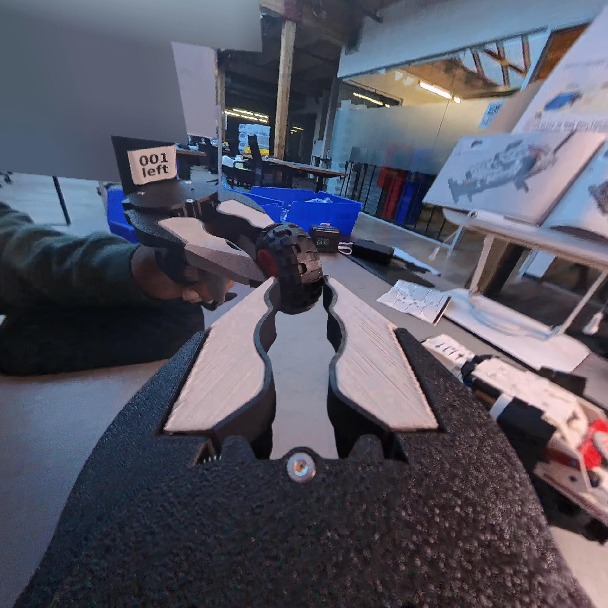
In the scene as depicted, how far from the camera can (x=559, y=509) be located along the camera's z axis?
0.517 ft

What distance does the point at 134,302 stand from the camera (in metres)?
0.29

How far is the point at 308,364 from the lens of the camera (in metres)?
0.30

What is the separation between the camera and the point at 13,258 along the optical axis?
0.838 feet

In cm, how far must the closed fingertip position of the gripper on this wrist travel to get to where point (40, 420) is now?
23.4

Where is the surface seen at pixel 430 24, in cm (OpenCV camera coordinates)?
(180.8, -399.8, 364.5)

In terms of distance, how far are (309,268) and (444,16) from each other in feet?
17.98

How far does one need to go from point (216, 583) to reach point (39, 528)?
0.20 metres

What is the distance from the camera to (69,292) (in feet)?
0.86

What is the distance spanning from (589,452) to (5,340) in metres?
0.46

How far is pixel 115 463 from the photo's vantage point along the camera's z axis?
0.06m

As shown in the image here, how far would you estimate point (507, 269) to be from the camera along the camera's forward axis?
1.78m

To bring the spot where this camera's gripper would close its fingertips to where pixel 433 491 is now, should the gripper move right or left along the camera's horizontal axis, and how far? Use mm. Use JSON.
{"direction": "right", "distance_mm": 25}

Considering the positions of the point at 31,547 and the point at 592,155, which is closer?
the point at 31,547

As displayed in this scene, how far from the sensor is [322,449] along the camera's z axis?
0.21 meters

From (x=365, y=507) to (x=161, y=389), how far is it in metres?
0.06

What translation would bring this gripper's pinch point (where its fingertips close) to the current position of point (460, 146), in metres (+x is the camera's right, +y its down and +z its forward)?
(0.286, -0.273, 0.313)

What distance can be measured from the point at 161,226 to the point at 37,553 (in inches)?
7.88

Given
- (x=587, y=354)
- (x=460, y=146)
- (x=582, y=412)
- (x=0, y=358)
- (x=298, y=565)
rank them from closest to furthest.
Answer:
1. (x=298, y=565)
2. (x=582, y=412)
3. (x=0, y=358)
4. (x=587, y=354)
5. (x=460, y=146)

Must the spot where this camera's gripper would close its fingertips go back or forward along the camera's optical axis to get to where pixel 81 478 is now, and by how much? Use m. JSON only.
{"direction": "back", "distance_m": 0.099}

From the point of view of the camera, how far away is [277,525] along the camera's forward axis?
0.144 feet

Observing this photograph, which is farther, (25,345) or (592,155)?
(592,155)

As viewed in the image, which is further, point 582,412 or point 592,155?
point 592,155

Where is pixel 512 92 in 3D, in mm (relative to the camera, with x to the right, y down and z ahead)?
(2564, -2595, 3136)

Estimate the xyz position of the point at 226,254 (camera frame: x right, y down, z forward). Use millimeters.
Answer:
(-50, -32, 166)

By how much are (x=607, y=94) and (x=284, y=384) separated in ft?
1.84

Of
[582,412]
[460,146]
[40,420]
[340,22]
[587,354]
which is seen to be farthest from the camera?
[340,22]
